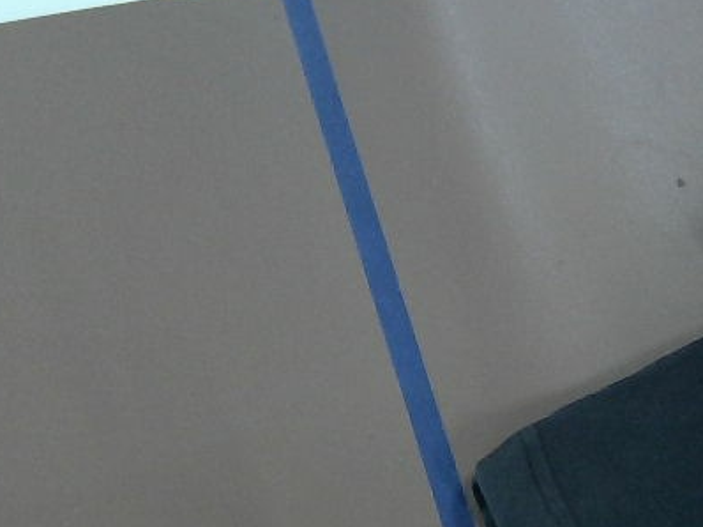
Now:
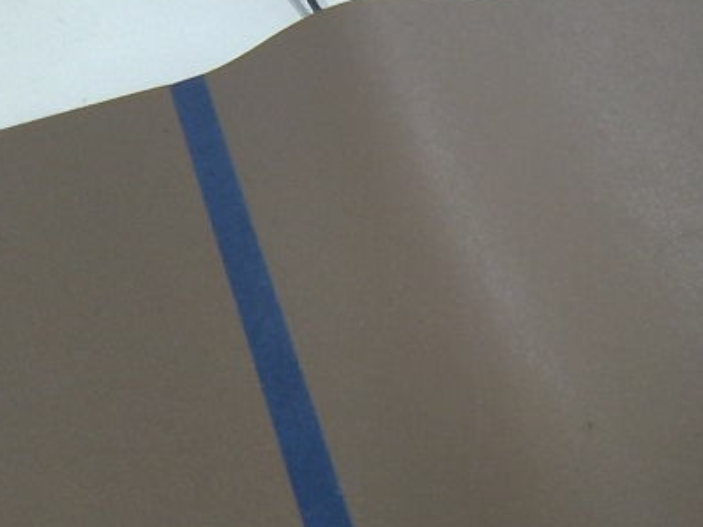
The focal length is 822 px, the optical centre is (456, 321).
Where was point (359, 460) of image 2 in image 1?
[412, 268]
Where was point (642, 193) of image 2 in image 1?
[609, 109]
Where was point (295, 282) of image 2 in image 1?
[371, 144]
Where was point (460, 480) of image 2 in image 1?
[476, 287]
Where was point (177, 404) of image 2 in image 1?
[292, 219]
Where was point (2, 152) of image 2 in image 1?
[153, 18]
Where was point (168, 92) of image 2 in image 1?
out of view
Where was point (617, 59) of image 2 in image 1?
[603, 4]
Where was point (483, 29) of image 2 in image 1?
out of view
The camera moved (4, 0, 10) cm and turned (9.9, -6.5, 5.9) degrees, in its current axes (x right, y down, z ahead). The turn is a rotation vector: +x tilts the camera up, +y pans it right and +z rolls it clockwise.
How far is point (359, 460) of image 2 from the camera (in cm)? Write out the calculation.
Match in image 1: (412, 268)
Lens distortion: small
Without the rotation = (412, 268) rotated by (-9.9, 6.5, -5.9) degrees = (508, 410)
Disparity in x = 508 - 359 = 149 px
Pixels from centre = 508 - 456 = 52 px
Depth = (focal length · move right - pixels from centre · move ahead) / disparity = (822 · 4 - 52 · 10) / 149 = (3288 - 520) / 149 = 2768 / 149 = 18.6 cm
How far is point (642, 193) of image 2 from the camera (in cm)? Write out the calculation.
Match in image 1: (609, 109)
Lens distortion: small
Without the rotation = (609, 109) rotated by (-9.9, 6.5, -5.9) degrees = (686, 233)
Disparity in x = 686 - 642 = 44 px
Pixels from centre = 686 - 456 = 230 px
Depth = (focal length · move right - pixels from centre · move ahead) / disparity = (822 · 4 - 230 · 10) / 44 = (3288 - 2300) / 44 = 988 / 44 = 22.5 cm
